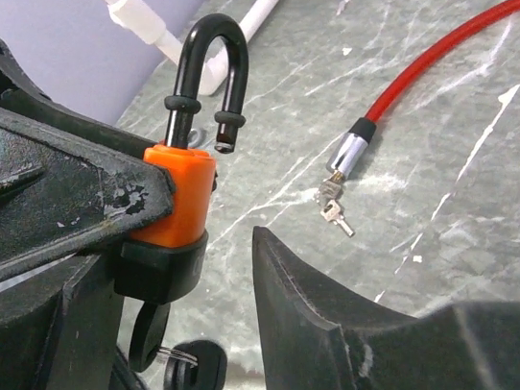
From the camera's view, which way, right or left, would the small key at column 331, row 211 need to slide to meet the gripper?
left
Turned a quarter turn clockwise, would the black shackle sit above the small key at column 331, row 211 in the picture?
yes
If an ultrasonic sensor beside the lens pinged both, which echo would return last: the small key at column 331, row 211 or the black shackle?
the small key
Would the black shackle need a longer hook than the small key at column 331, row 211 to pull it in to the camera?
no
